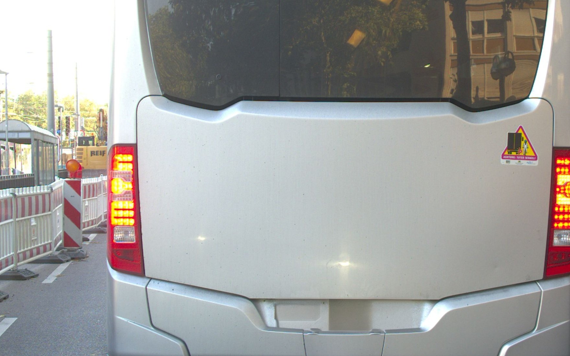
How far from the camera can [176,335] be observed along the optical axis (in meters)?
5.73

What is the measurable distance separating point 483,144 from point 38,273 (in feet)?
30.7

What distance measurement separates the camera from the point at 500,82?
228 inches

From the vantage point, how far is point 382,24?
5732 mm

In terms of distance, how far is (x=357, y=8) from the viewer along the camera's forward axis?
573 centimetres

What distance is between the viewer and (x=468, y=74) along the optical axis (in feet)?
18.8

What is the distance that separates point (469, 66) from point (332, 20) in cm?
74

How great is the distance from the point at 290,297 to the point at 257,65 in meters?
1.20

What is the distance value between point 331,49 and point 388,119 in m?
0.46

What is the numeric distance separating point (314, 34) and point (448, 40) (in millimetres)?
686

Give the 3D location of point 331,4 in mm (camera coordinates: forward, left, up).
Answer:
(5700, -240, 884)

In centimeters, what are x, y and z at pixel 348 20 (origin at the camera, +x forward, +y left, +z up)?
(571, -33, 80)

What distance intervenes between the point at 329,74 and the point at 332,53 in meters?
0.12

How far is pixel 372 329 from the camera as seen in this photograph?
5.72 metres

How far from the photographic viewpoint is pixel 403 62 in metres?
5.70

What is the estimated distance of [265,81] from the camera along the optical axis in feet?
18.7

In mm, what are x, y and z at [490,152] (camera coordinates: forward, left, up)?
(5719, -1055, 131)

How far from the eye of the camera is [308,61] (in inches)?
225
